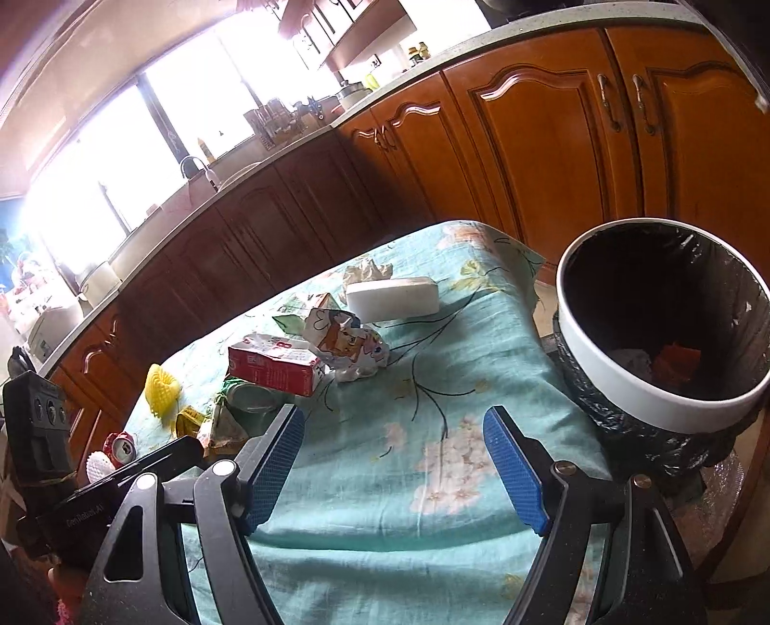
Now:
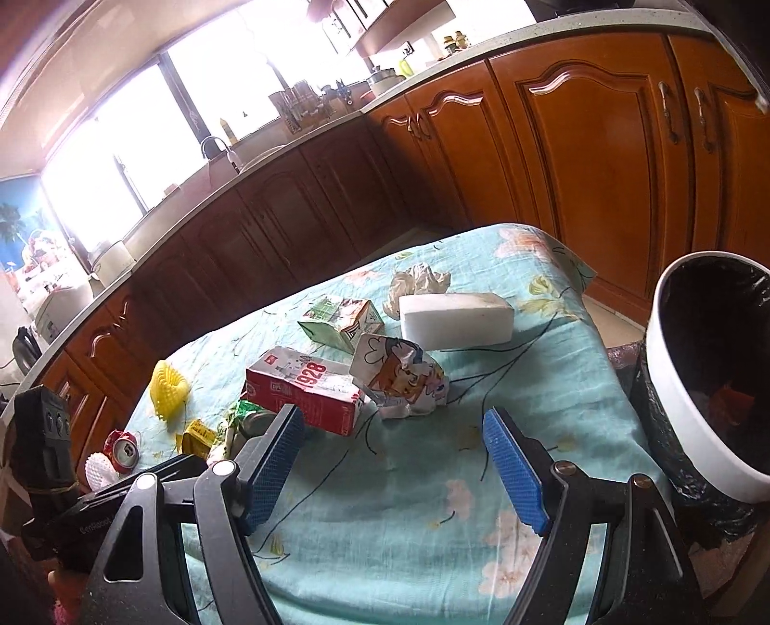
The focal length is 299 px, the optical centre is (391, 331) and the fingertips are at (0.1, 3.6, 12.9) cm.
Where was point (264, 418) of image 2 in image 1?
[244, 387]
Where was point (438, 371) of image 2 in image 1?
[374, 335]
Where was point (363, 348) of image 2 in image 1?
[312, 318]
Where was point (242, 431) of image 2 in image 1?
[227, 404]
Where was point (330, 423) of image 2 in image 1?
[294, 386]
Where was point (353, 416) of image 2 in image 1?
[313, 379]
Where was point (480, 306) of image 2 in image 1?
[408, 284]
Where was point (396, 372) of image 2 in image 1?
[338, 335]
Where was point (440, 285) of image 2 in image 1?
[383, 274]
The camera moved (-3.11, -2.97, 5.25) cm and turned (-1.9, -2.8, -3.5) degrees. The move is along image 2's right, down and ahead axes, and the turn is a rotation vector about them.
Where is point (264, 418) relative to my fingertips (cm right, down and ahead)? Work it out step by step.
Same point in image 1: (244, 387)
Lens distortion: large, but it has little effect on this depth
Without the rotation = (244, 387) rotated by (1.9, 2.8, 3.5) degrees = (260, 367)
Parallax in y = 367 - 418 = -51 px
Pixels from centre = 367 - 331 = 36 px
Depth = (focal length * move down - pixels from centre * move ahead) / parallax = (299 * (-2.97) - 36 * 5.25) / (-51) = (-888.03 - 189) / (-51) = -1077.03 / (-51) = 21.1 cm
Right of the camera ≈ -10.0 cm
Down from the camera ≈ 6.8 cm
From the fingertips = (right, down, depth) - fingertips = (-10.0, 6.8, 21.1) - (0.1, 3.6, 12.9) = (-10.1, 3.2, 8.2) cm
Would the fingertips close on that exact spot? no
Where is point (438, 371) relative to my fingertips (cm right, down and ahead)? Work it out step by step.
Same point in image 1: (374, 335)
Lens distortion: small
Without the rotation = (374, 335) rotated by (1.9, 2.8, 3.5) degrees = (389, 324)
Parallax in x = 389 - 438 = -49 px
Pixels from centre = 389 - 391 = -2 px
Depth = (focal length * move right - pixels from centre * move ahead) / parallax = (299 * (-3.11) - (-2) * 5.25) / (-49) = (-929.89 - (-10.5)) / (-49) = -919.39 / (-49) = 18.8 cm
Right of the camera = (x - centre x) * depth / focal length = (438 - 391) * 18.8 / 299 = 3.0 cm
Down from the camera = (y - centre y) * depth / focal length = (371 - 331) * 18.8 / 299 = 2.5 cm
From the fingertips = (right, down, depth) - fingertips = (3.0, 2.5, 18.8) - (0.1, 3.6, 12.9) = (2.9, -1.1, 5.9) cm
Would the fingertips close on that exact spot? no
